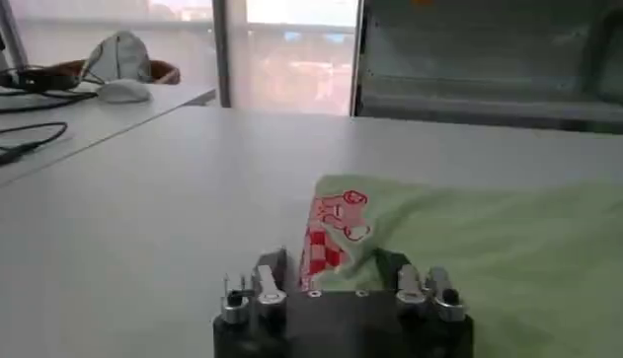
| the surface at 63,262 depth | 0.218 metres |
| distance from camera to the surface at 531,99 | 1.085 metres |
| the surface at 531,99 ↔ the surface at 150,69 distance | 1.525 metres |
